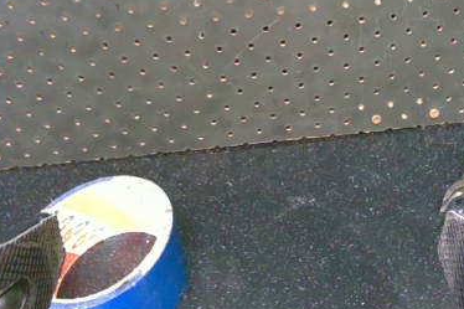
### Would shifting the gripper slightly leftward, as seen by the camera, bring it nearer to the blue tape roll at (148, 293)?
yes

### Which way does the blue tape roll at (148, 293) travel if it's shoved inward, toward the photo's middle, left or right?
right

